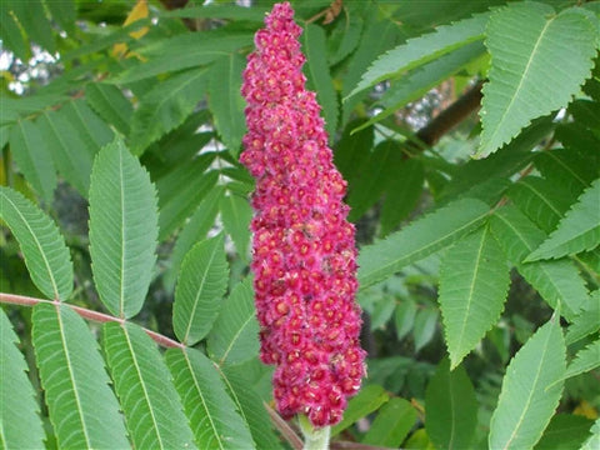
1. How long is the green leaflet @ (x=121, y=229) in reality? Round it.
~3 inches.
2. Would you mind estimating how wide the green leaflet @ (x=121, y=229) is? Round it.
~1 inch.
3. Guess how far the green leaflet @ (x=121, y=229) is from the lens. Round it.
~21 inches.
